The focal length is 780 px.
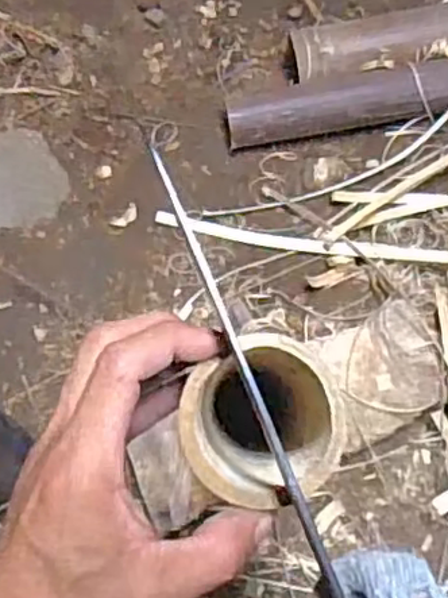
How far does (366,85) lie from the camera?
0.845m

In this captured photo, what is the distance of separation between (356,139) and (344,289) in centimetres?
19.5

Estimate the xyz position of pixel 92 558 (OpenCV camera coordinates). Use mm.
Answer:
(-46, 92, 295)

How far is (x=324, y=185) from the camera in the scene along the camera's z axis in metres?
0.863

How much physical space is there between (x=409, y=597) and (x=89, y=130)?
741mm

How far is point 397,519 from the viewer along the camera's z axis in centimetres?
71.5

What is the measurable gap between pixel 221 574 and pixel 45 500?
7.2cm

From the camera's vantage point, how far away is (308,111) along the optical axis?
2.759 feet

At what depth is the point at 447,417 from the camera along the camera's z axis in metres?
0.710

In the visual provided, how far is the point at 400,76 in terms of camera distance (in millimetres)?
850

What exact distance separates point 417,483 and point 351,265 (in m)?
0.227

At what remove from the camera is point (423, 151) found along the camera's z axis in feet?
2.819

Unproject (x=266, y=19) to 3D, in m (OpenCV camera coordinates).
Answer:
(0.055, -0.362, 0.973)

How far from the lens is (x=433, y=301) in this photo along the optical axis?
2.550ft

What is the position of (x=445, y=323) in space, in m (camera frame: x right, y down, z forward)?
(0.220, 0.023, 0.762)

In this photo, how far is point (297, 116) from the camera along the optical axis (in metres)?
0.845

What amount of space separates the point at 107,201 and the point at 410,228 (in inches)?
13.35

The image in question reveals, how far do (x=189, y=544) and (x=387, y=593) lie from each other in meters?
0.076
